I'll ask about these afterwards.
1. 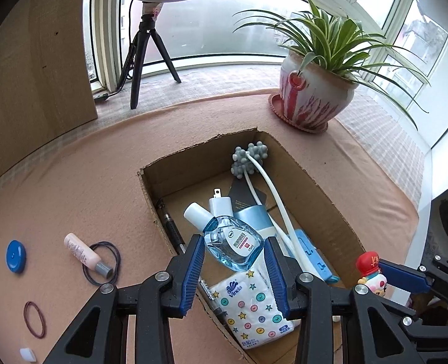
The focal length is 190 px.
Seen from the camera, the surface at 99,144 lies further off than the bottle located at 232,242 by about 158 millimetres.
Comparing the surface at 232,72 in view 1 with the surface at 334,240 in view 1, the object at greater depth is the surface at 232,72 in view 1.
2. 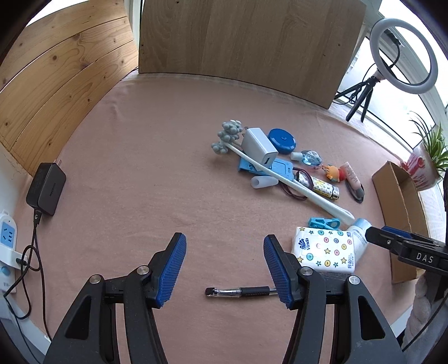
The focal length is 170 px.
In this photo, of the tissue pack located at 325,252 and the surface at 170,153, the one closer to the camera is the tissue pack located at 325,252.
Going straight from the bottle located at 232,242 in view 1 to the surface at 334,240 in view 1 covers 158 millimetres.
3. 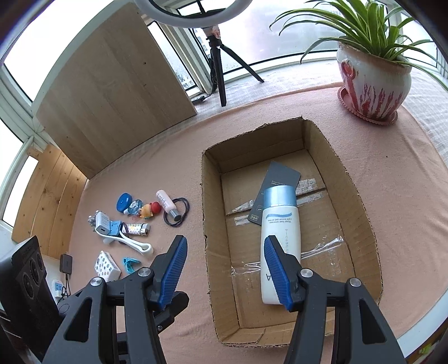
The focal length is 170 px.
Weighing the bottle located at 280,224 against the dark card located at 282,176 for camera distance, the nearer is the bottle.
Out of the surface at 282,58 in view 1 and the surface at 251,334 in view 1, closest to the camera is the surface at 251,334 in view 1.
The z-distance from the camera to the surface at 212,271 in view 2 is 163 millimetres.
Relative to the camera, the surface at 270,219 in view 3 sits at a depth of 195 millimetres.
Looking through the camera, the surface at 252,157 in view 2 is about 211 millimetres away.
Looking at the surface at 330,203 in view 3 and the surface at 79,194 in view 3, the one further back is the surface at 79,194 in view 3.
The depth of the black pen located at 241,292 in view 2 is 148 millimetres.
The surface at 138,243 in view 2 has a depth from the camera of 161 millimetres.
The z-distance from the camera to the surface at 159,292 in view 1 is 66 millimetres.
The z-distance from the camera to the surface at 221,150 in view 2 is 209 millimetres.
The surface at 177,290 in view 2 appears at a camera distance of 146 millimetres.
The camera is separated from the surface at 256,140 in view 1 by 249 millimetres.
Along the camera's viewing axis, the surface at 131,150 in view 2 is 215 millimetres out.
